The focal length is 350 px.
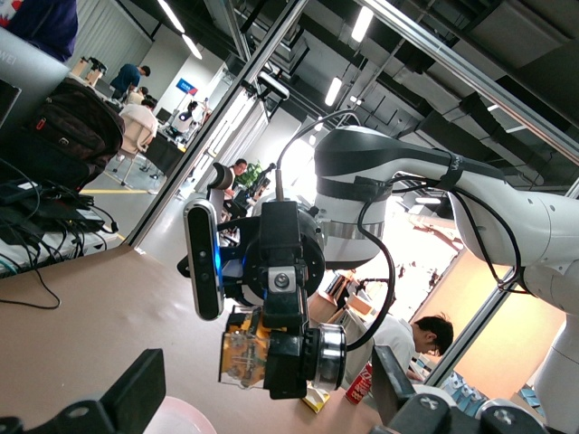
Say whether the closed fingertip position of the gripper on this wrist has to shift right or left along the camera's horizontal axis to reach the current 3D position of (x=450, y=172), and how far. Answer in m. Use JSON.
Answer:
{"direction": "right", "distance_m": 0.220}

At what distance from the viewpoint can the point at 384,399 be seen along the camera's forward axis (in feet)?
0.418

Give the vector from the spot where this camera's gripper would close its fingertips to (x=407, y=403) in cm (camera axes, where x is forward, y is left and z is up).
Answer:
(-6.0, -4.5, 0.7)

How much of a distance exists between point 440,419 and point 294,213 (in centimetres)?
24.3

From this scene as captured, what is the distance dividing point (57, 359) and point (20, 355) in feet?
0.189

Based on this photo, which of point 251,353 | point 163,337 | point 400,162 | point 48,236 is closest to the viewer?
point 251,353

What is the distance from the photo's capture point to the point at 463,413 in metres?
0.106

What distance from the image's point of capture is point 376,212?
1.474ft

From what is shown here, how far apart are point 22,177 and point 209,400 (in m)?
0.858

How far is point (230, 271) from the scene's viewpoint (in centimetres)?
34.7

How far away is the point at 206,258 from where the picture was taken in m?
0.311

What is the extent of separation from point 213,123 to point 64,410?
1220 mm

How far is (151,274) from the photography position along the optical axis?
1187 mm

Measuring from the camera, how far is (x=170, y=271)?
4.298 ft

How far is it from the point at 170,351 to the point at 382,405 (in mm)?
853

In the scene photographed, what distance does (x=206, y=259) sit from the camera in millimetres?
311

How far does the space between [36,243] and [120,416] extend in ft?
3.320

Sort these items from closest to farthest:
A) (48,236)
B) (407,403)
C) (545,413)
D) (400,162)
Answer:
1. (407,403)
2. (400,162)
3. (545,413)
4. (48,236)

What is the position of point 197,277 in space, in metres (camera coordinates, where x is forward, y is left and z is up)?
(0.315, 0.085, -0.050)

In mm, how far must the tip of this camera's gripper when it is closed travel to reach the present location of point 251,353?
111

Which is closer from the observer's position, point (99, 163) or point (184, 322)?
point (184, 322)

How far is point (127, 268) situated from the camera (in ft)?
3.672

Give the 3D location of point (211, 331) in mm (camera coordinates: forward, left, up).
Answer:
(1094, 254, -346)

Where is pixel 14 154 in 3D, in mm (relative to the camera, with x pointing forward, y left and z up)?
(1077, 863, 207)

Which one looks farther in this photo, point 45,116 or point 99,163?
point 99,163

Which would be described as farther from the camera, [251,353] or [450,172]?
[450,172]

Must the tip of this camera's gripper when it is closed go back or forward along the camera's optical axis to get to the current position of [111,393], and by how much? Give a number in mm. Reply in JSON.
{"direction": "back", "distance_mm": 49}
